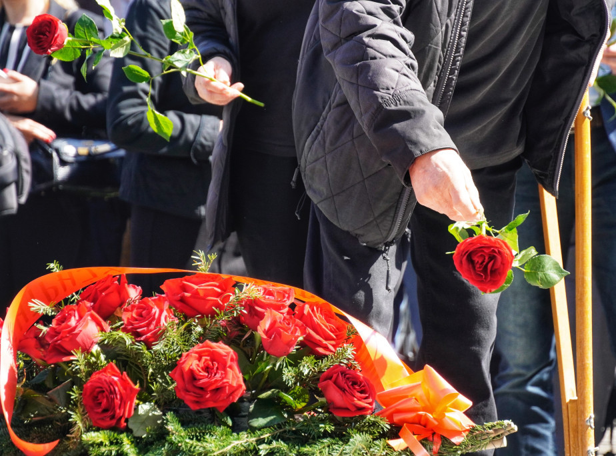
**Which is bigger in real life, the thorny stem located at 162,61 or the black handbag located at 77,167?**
The thorny stem.

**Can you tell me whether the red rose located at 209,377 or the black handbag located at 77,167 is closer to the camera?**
The red rose.

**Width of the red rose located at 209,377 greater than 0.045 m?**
Yes.

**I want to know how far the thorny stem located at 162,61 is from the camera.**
2.33 m.

